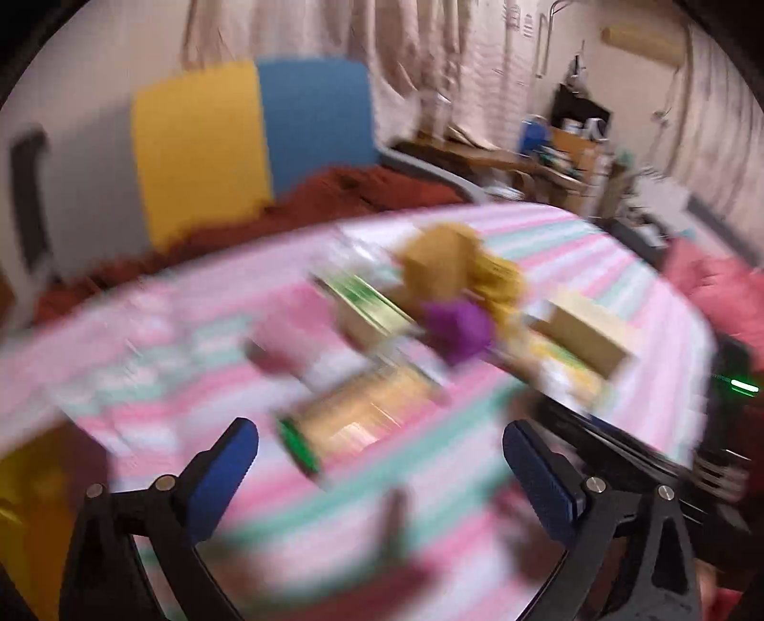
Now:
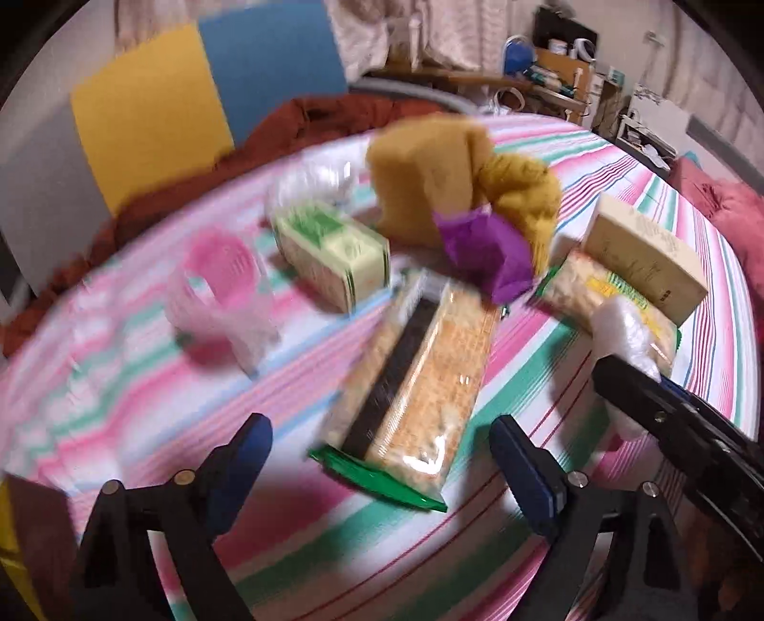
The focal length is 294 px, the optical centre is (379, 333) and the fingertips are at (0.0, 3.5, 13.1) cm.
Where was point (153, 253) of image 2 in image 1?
[216, 278]
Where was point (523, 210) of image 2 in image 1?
[493, 299]
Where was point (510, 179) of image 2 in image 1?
[487, 276]
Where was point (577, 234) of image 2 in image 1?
[537, 311]
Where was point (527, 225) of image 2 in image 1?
[495, 308]
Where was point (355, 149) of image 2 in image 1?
[382, 234]
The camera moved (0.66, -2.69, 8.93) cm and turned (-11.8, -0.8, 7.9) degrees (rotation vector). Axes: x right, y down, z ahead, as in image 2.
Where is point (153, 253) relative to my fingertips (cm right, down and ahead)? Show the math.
Same point in image 1: (216, 278)
Lens distortion: too large to triangulate
Depth ≈ 19.6 cm
Right of the camera ≈ -20.1 cm
Down from the camera ≈ -7.2 cm
Offset = (right, down, depth) - fingertips = (-20.1, -7.2, 19.6) - (0.0, 3.5, 13.1) = (-20.1, -10.7, 6.5) cm
If I closed now, would that point be between the fingertips? no
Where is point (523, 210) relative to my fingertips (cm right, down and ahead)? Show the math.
Same point in image 1: (493, 299)
Lens distortion: too large to triangulate
Depth ≈ 13.6 cm
Right of the camera ≈ 7.9 cm
Down from the camera ≈ -6.7 cm
Offset = (right, down, depth) - fingertips = (7.9, -6.7, 13.6) - (0.0, 3.5, 13.1) = (7.9, -10.2, 0.5) cm
If I closed now, would that point be between the fingertips? no
